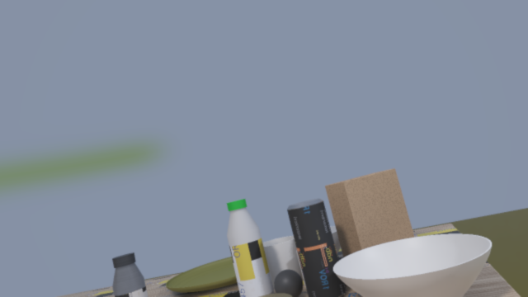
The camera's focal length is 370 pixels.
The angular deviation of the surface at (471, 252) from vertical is 38°.
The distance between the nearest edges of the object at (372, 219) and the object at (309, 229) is 42 millimetres.
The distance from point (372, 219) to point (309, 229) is 123 millimetres.
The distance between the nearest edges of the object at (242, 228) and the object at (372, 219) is 117 millimetres.
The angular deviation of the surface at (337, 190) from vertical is 0°.
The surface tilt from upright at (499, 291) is 90°.
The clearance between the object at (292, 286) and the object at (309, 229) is 10 millimetres.
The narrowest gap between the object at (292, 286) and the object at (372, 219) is 77 millimetres.
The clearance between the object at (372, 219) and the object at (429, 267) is 38 millimetres.
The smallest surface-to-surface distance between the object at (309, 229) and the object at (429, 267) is 21 millimetres.
